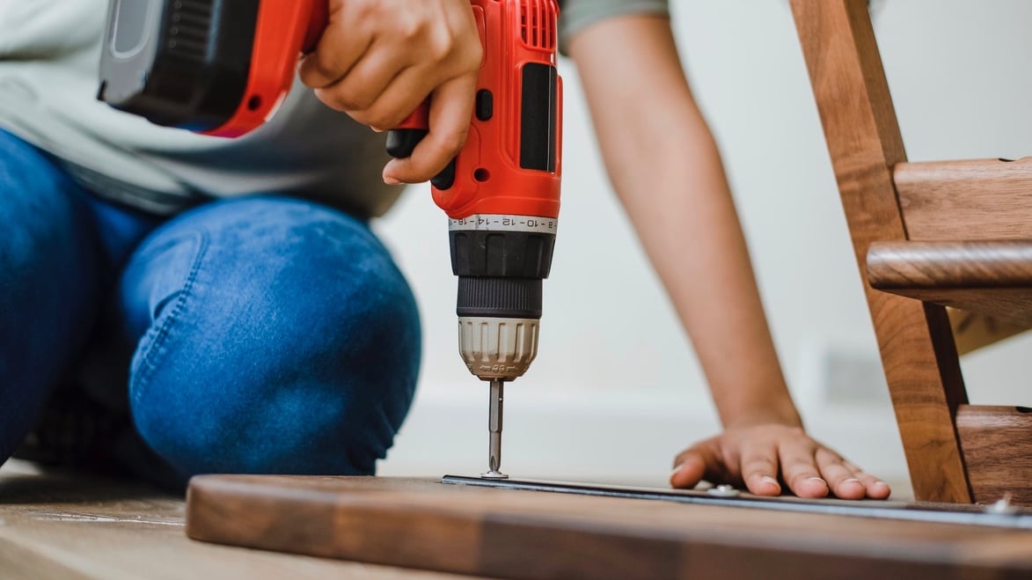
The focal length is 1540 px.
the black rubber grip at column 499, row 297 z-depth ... 30.9in
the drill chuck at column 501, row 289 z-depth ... 30.9in
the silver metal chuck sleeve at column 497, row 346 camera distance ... 30.6in
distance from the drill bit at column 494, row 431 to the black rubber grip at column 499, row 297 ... 2.8in
